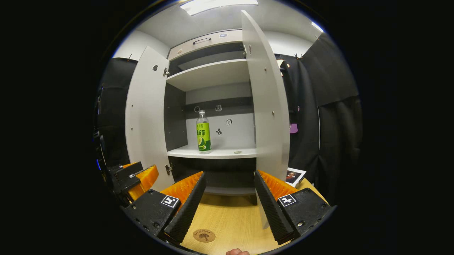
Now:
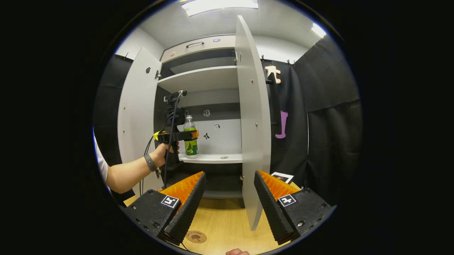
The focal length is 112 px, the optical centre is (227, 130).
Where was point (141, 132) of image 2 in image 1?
[150, 130]
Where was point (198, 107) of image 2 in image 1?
[209, 102]
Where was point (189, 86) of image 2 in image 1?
[199, 82]
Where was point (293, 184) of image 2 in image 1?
[304, 181]
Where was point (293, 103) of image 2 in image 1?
[304, 97]
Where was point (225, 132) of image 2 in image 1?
[237, 127]
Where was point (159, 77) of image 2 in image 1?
[168, 74]
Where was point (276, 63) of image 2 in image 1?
[284, 57]
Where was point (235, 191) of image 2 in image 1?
[248, 188]
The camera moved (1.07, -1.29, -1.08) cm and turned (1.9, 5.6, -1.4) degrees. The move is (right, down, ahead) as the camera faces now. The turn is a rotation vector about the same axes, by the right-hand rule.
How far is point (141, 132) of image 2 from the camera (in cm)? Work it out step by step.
Match in image 1: (150, 130)
Lens distortion: too large to triangulate
Depth by eye: about 42.6 cm
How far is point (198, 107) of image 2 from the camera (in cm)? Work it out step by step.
Match in image 1: (209, 102)
Lens distortion: small
Corrected for the turn = (209, 102) rotated by (-1.9, -5.6, 1.4) degrees = (198, 105)
Parallax in y = 105 - 107 = -2 px, too small to triangulate
Depth by eye: about 76.4 cm
